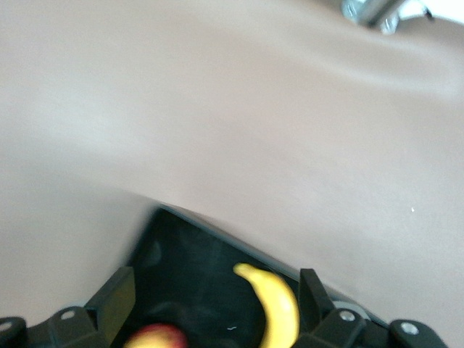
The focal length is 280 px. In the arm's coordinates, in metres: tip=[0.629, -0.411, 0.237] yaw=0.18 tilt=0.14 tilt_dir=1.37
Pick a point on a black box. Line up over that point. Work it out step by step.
Black box: at (188, 261)
Going straight down, the gripper lands at: (219, 228)
Error right in the picture ≈ -0.043 m
Error up in the picture ≈ -0.045 m
Picture right, in the arm's axes = (cos(yaw), sin(yaw)) = (cos(0.18), sin(0.18)) = (0.984, 0.179)
Picture up, in the arm's axes = (-sin(yaw), cos(yaw)) = (-0.179, 0.984)
Move = error right · picture right + error up · picture up = -0.043 · (0.984, 0.179) + (-0.045) · (-0.179, 0.984) = (-0.034, -0.052) m
Target = tip + move = (0.629, -0.411) + (-0.034, -0.052) = (0.595, -0.463) m
Length of the move = √((-0.034)² + (-0.052)²) = 0.062 m
Lined up before the move (within 0.02 m)? 0.062 ≥ 0.02, so no
